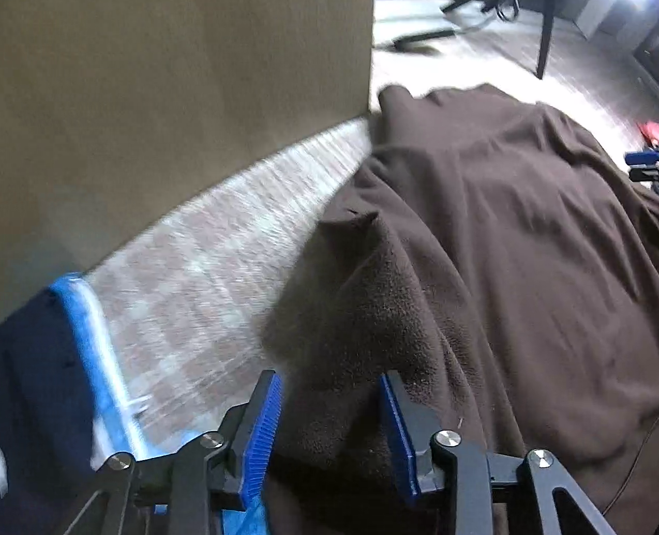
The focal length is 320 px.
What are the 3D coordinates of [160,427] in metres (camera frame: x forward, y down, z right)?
(0.140, 0.086, -0.093)

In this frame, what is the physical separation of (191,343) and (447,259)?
0.460 feet

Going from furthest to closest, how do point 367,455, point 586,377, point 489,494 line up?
point 586,377 > point 367,455 > point 489,494

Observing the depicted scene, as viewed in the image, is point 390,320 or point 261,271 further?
point 261,271

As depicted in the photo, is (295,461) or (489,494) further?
(295,461)

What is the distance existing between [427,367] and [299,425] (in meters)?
0.058

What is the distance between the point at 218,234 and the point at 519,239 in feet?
0.607

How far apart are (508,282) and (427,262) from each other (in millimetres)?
60

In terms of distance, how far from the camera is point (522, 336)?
0.484 ft

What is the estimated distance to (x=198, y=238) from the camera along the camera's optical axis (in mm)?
180

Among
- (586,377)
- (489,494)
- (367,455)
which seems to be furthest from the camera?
(586,377)

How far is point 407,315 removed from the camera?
0.115 m

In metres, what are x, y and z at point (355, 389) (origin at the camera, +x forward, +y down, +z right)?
(0.117, 0.047, 0.010)

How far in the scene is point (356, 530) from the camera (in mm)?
103

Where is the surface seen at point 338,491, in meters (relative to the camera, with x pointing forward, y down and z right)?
(0.110, 0.094, 0.003)

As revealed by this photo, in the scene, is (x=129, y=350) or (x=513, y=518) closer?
(x=513, y=518)

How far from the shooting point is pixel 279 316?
171mm

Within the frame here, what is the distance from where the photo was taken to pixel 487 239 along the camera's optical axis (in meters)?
0.169

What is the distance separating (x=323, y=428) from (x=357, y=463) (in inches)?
0.79

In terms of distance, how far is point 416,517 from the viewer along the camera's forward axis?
0.101 metres

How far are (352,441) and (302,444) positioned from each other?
2.2 cm

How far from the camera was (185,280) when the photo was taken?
0.560 ft

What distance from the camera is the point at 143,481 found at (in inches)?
2.33
